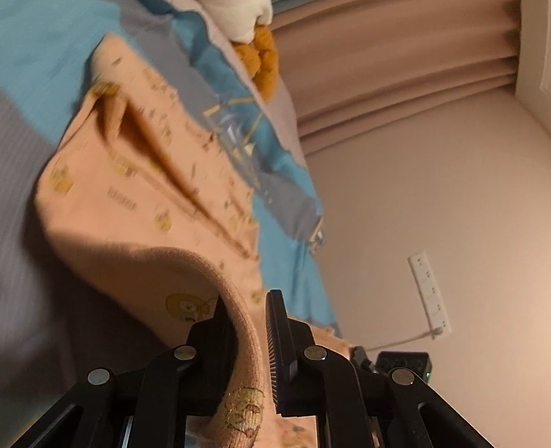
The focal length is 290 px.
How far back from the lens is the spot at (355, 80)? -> That's 1429mm.
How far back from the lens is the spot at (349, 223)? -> That's 1489mm.
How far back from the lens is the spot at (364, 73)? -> That's 1393mm.
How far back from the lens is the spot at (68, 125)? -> That's 174mm.
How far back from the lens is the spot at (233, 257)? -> That's 391mm.
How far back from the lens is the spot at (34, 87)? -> That's 141mm.
